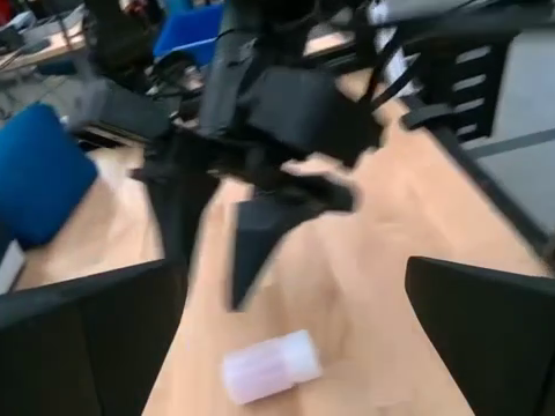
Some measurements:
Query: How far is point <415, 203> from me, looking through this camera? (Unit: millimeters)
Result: 348 millimeters
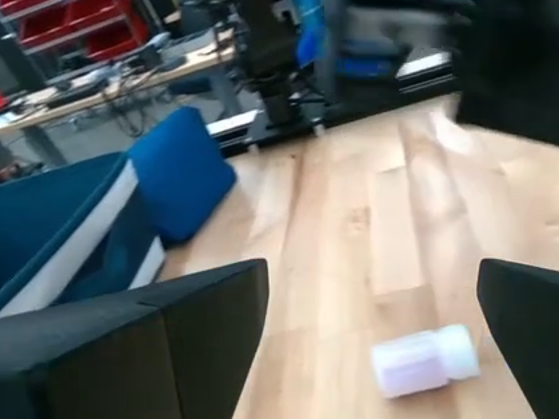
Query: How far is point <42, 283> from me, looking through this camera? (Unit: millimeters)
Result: 325 millimeters
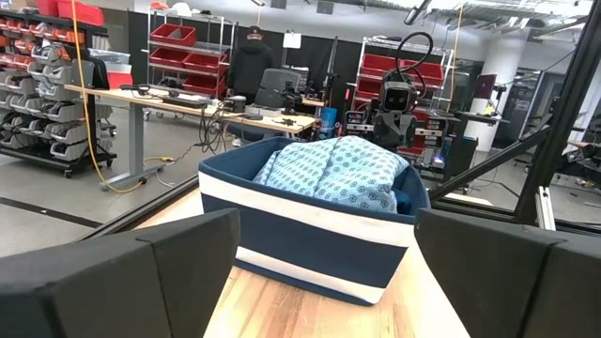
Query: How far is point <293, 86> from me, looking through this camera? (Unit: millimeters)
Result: 2549 millimeters
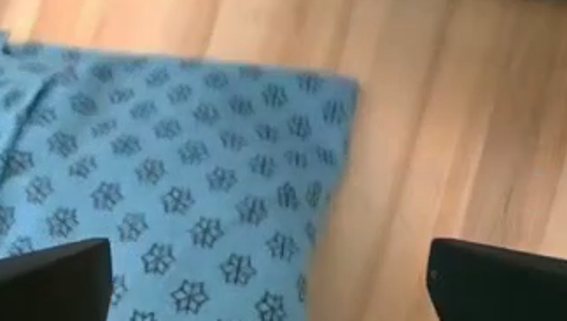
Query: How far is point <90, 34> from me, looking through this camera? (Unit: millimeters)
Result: 260 millimeters
